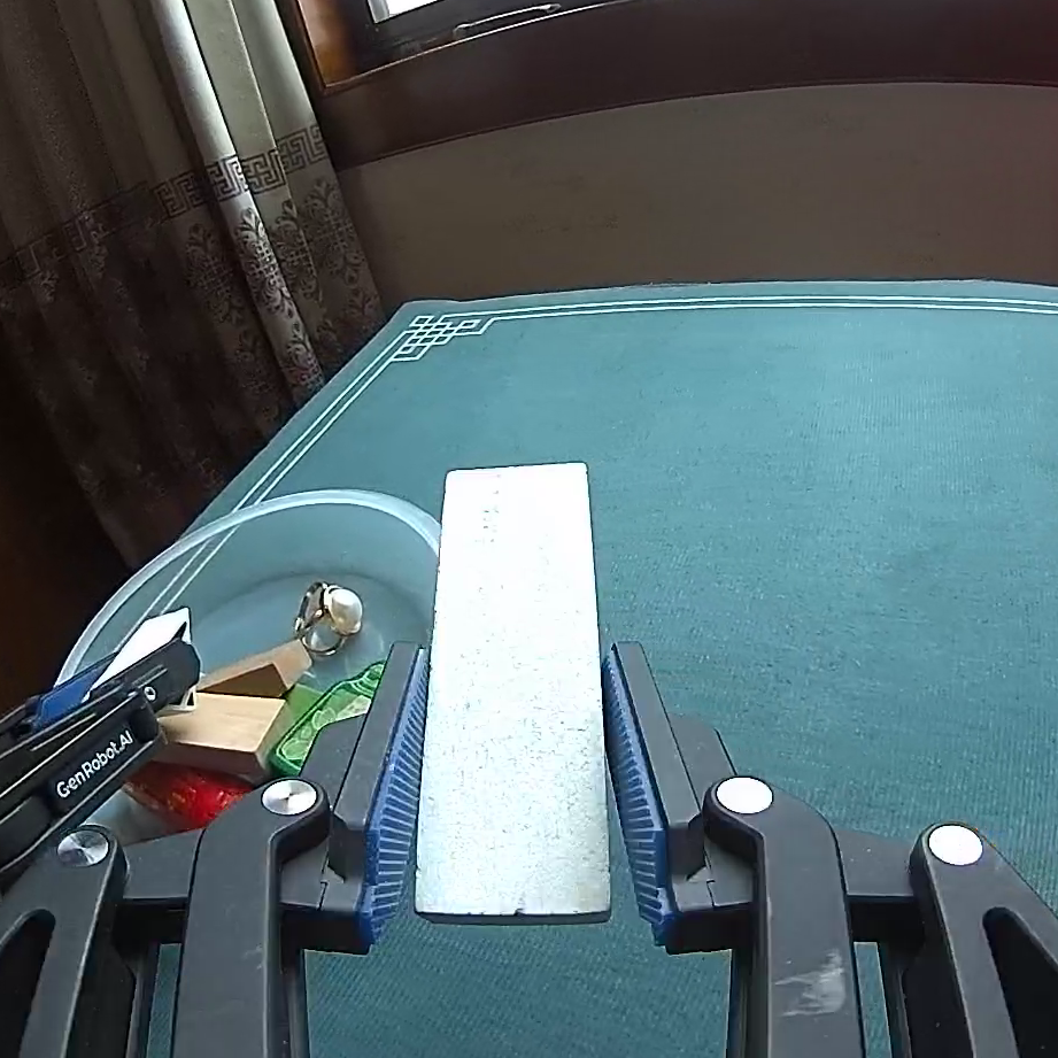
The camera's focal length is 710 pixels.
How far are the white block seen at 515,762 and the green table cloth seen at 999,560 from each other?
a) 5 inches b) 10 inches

b

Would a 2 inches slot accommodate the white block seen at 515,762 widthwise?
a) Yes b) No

a

